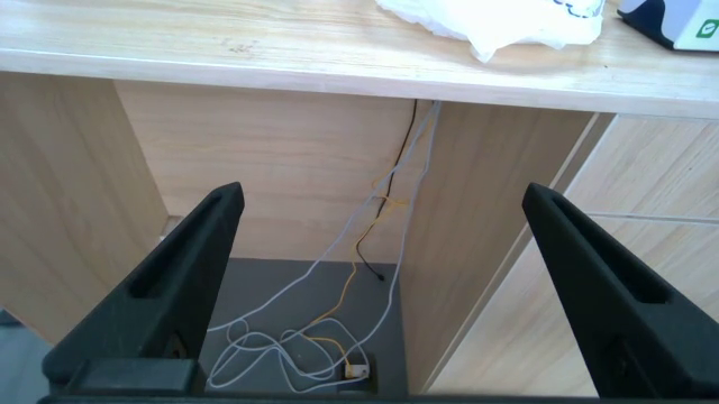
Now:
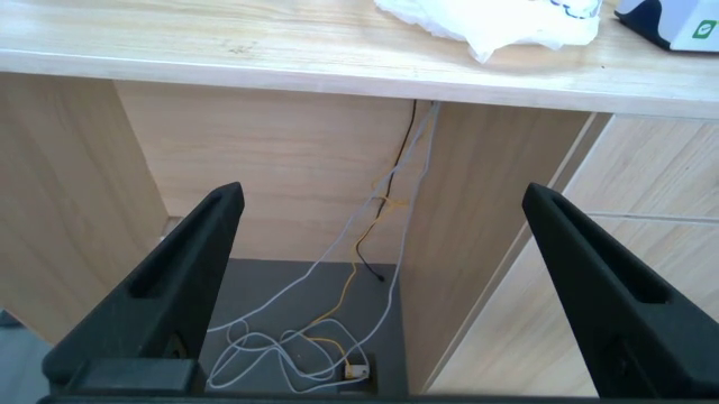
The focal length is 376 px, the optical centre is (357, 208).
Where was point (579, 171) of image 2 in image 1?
[581, 171]
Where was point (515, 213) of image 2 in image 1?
[515, 214]
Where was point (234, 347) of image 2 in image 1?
[234, 346]
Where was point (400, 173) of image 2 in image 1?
[400, 172]
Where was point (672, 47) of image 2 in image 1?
[675, 46]
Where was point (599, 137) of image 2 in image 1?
[602, 137]
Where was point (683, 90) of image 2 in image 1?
[687, 90]
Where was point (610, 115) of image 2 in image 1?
[613, 115]
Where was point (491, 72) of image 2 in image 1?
[493, 72]
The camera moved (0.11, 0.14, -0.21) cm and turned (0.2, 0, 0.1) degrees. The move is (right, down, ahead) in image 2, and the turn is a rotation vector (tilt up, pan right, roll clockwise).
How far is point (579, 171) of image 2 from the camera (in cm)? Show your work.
In image 1: (581, 171)
Lens distortion: small
With the camera's turn undone = (581, 171) rotated by (-0.2, 0, -0.1) degrees = (581, 172)
Parallax in x = 581 - 579 = 2 px, too small to triangulate
Depth by eye ~ 36.9 cm
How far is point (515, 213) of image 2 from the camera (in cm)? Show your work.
In image 1: (515, 214)
Lens distortion: small
With the camera's turn undone = (515, 214) rotated by (-0.2, 0, -0.1) degrees = (515, 215)
Parallax in y = 215 - 213 = 2 px, too small to triangulate
Depth by eye ~ 47.6 cm
